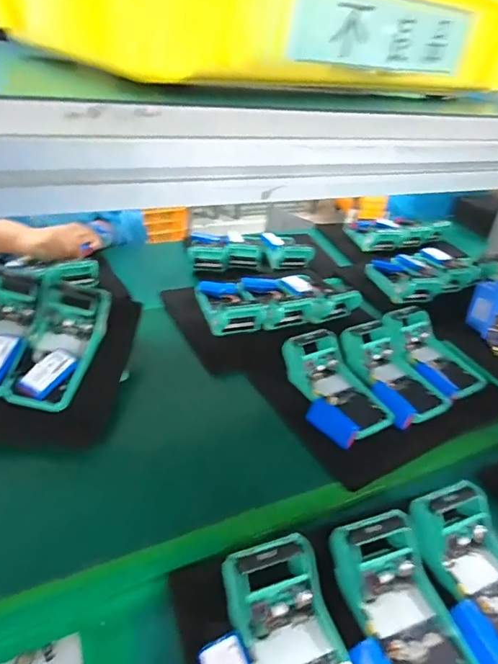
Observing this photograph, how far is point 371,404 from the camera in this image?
624mm

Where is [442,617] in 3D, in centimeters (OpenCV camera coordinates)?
(18.0, 26.6, 40.6)

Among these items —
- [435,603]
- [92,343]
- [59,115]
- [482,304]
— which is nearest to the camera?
[59,115]

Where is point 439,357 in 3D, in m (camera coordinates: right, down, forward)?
(0.324, 0.044, 0.749)

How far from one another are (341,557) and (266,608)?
83 millimetres

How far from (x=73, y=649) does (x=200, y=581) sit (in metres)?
0.121

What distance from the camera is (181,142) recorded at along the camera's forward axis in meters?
0.267

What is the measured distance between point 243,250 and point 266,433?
1.494 feet

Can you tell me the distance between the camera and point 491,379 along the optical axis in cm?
69.1

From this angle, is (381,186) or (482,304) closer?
(381,186)

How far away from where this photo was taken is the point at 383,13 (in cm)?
30.4

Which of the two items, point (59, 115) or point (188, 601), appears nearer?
point (59, 115)

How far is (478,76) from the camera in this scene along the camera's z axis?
400mm

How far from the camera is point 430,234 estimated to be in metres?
1.155

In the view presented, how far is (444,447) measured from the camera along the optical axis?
1.956ft

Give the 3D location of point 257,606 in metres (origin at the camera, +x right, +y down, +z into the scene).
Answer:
(0.008, 0.238, 0.378)

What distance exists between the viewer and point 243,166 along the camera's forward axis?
287 millimetres

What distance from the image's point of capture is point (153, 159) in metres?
0.264

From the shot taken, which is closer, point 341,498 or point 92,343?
point 341,498

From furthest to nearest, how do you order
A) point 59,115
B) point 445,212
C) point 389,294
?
point 445,212, point 389,294, point 59,115

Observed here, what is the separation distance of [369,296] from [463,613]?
2.240 ft

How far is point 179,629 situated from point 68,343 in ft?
1.256

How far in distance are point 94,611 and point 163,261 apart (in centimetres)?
80.4
